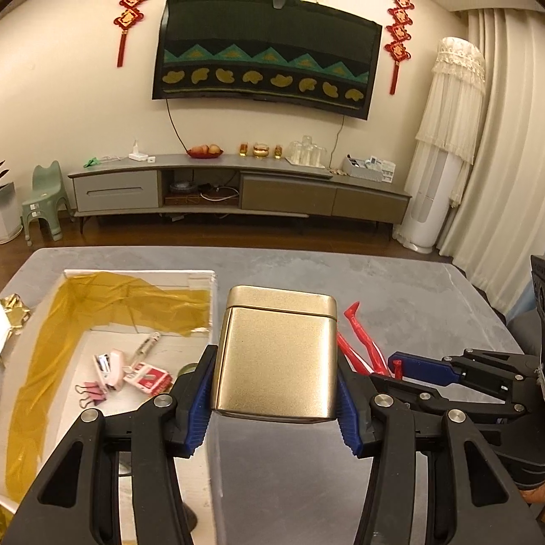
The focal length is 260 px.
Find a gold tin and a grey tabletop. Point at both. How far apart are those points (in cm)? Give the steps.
Gold tin: at (277, 356), depth: about 9.0 cm
Grey tabletop: at (398, 289), depth: about 54.5 cm
Offset across the image: about 28.9 cm
Depth offset = 54.5 - 9.0 = 45.5 cm
Straight-line distance = sqrt(offset across the image^2 + depth offset^2) = sqrt(28.9^2 + 45.5^2) = 53.9 cm
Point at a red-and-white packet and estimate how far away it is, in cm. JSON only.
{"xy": [147, 377], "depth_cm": 26.8}
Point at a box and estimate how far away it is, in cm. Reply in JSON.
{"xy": [212, 293], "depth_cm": 27.4}
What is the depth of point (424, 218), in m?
1.621
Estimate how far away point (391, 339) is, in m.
0.418
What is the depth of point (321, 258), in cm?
60.3
